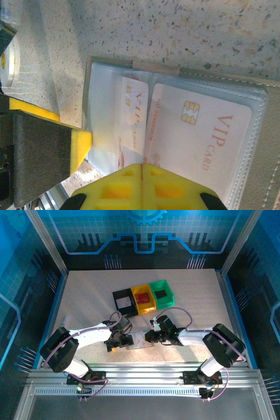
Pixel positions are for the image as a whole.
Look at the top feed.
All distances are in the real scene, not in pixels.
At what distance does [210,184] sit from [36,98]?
30.2 cm

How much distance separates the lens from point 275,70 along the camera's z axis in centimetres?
7.9

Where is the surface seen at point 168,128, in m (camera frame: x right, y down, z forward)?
(0.017, 0.014, 0.111)

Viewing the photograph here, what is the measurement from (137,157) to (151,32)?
87mm

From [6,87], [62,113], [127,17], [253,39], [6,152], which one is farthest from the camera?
[6,87]

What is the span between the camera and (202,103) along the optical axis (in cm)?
9.7

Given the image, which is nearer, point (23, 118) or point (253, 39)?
point (253, 39)

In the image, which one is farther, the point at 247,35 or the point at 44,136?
the point at 44,136

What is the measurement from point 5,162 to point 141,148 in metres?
0.084

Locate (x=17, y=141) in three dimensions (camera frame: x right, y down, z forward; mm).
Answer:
(-74, 22, 110)

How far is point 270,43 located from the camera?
8.1 centimetres

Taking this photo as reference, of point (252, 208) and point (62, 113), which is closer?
point (252, 208)

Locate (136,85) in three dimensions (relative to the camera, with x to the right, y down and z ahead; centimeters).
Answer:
(-0.2, -1.4, 13.0)

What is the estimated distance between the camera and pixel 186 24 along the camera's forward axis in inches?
4.29

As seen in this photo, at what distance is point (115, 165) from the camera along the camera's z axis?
15.1cm

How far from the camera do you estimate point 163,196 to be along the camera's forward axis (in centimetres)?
7.3

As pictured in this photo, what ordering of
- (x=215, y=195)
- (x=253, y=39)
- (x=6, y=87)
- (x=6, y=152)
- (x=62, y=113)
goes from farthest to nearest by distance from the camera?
(x=6, y=87), (x=62, y=113), (x=6, y=152), (x=253, y=39), (x=215, y=195)

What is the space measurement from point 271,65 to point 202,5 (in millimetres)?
50

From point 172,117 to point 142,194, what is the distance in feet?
0.182

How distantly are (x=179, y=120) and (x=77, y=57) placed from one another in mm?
147

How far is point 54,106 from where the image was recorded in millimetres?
251

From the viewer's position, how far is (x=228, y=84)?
91 millimetres

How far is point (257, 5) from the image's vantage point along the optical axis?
84 millimetres
